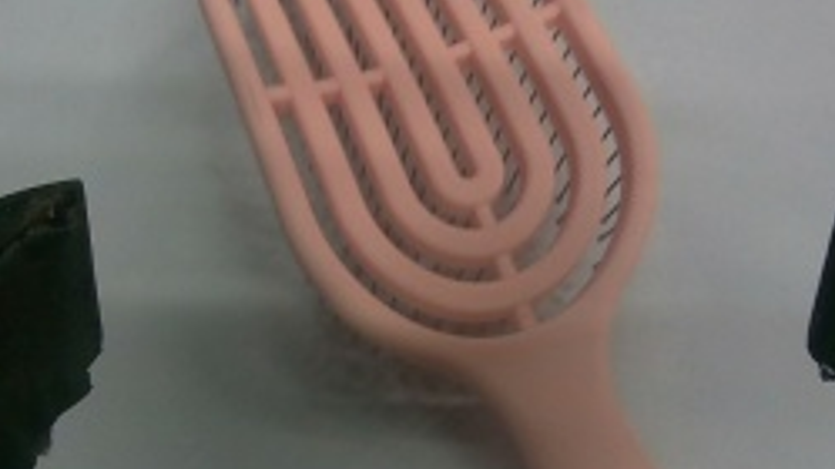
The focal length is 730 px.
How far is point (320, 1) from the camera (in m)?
0.149
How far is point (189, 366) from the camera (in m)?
0.152
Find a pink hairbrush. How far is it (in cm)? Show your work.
Pixel: (440, 105)
Edge pixels: (331, 303), (651, 183)
Size in the image = √((651 - 331)² + (303 - 183)²) = 342 px
True size ≈ 6.4 cm
Depth = focal length × true size / size in the image = 730 × 6.4 / 342 = 13.7 cm
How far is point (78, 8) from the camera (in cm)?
18.8
